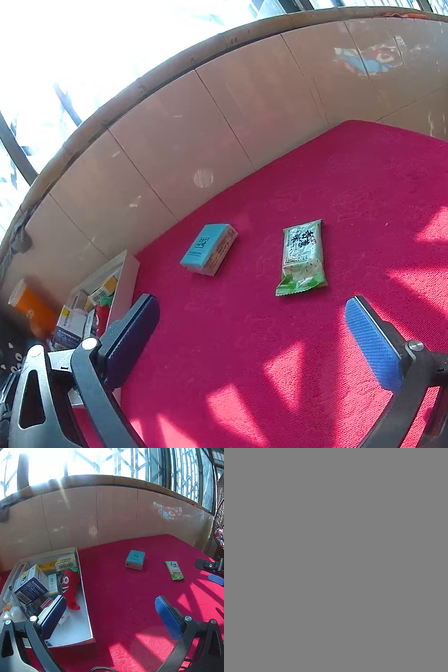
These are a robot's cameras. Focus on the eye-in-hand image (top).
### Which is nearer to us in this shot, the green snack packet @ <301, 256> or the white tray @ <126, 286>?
The green snack packet.

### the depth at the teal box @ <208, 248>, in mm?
About 284 millimeters.

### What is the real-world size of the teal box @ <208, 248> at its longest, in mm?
About 77 millimeters.

